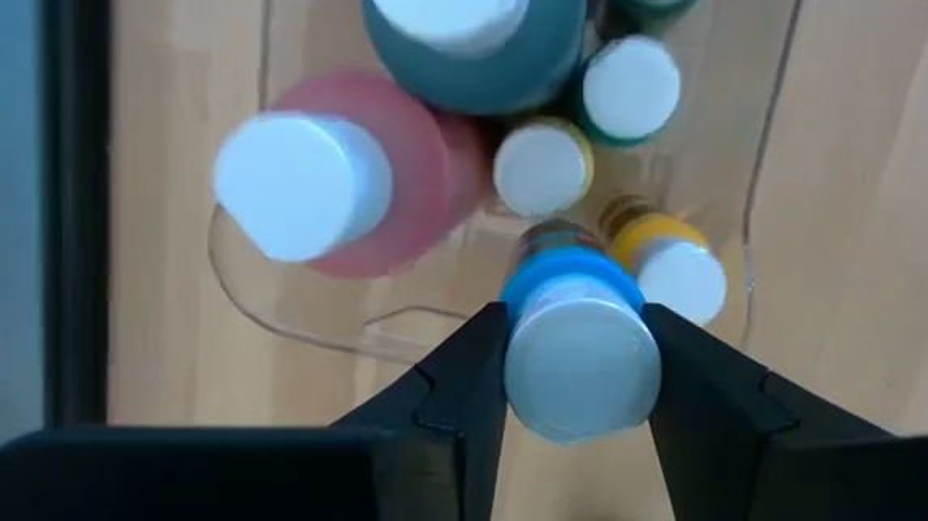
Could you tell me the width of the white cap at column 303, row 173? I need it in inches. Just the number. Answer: 1.2
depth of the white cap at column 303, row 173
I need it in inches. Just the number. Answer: 3.8
